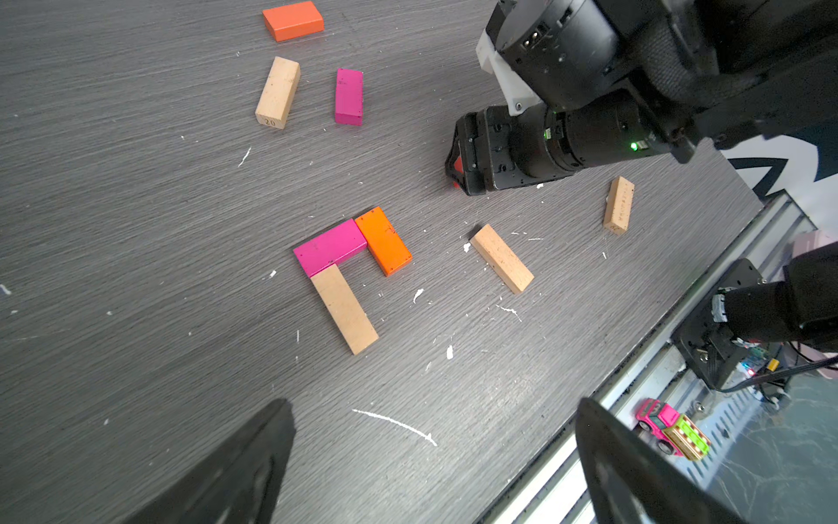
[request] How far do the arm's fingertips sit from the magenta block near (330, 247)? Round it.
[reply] Approximately 20cm.
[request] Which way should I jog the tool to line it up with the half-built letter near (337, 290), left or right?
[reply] Left.
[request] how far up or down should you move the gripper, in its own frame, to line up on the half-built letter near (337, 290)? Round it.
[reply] Down by 6cm.
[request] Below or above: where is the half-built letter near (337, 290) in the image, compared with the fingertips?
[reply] Above.
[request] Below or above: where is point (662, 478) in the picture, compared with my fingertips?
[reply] Below.
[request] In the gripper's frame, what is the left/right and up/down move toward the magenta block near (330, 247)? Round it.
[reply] Left by 9cm, down by 3cm.
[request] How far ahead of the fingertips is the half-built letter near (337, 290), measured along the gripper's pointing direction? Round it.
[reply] Approximately 15cm.
